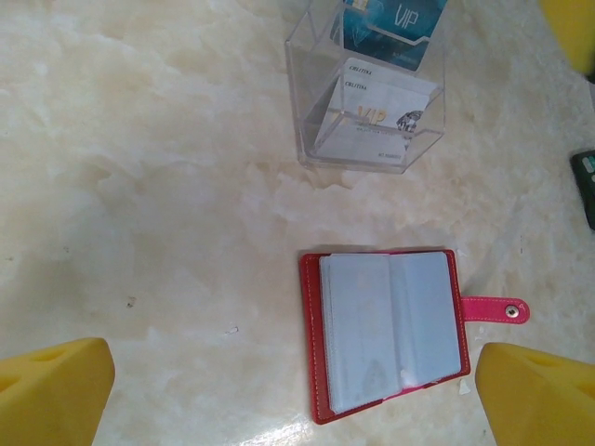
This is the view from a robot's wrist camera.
How far into the scene is the spot at pixel (394, 383), counting from the camera? Tell me briefly.
Answer: Close to 9.7 inches.
How far into the scene is the spot at pixel (363, 204), counting from the camera? Tell me briefly.
Answer: Close to 11.0 inches.
How far into the scene is the spot at pixel (405, 373), counting from the camera? Tell me briefly.
Answer: Close to 10.1 inches.
How far into the scene is the spot at pixel (533, 258), counting from the camera? Tell me briefly.
Answer: Close to 16.0 inches.
How far into the scene is the spot at pixel (344, 128), counting from the camera? Tell me briefly.
Answer: Close to 9.9 inches.
How far into the scene is the spot at pixel (376, 276), counting from the camera? Tell me briefly.
Answer: Close to 10.0 inches.
Checking: how far is the spot at pixel (405, 373) from the spot at pixel (135, 257)? Tell me briefly.
Answer: I get 7.7 inches.
The spot at pixel (135, 257) — depth? Tell me briefly.
Answer: Roughly 7.3 inches from the viewpoint.
